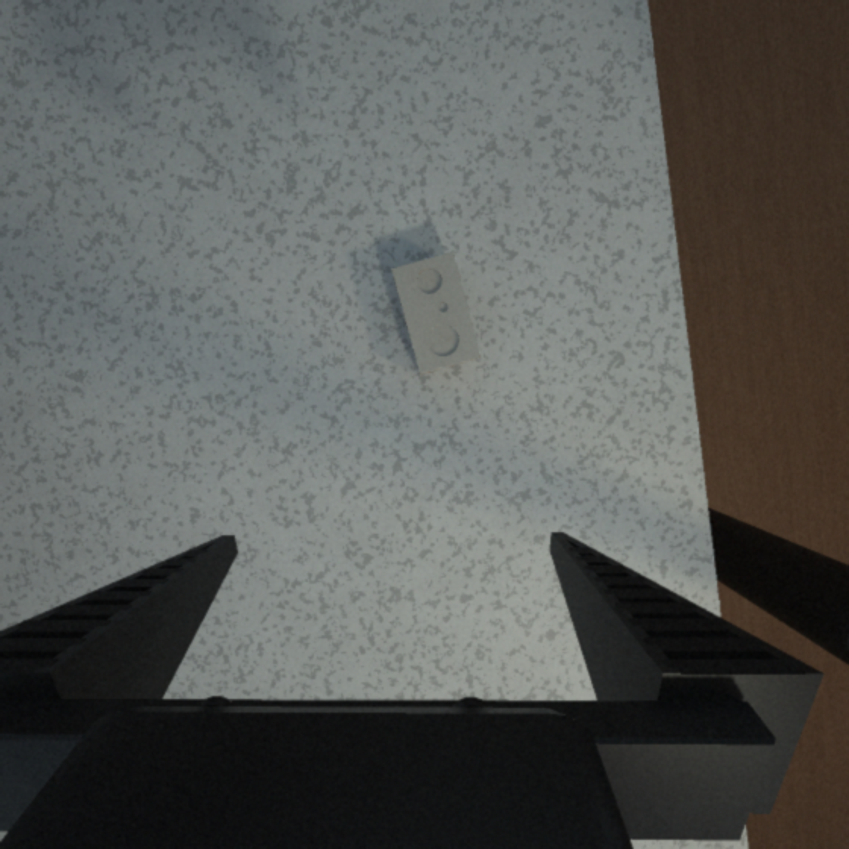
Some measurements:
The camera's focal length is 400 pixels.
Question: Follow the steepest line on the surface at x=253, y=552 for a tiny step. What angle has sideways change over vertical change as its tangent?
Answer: 90 deg

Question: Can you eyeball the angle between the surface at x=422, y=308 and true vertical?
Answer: 90 deg

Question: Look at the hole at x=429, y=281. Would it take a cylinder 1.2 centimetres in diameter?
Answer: yes

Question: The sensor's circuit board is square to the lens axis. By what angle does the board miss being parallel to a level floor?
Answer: 5 deg

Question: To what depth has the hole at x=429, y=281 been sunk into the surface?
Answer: 0.4 centimetres

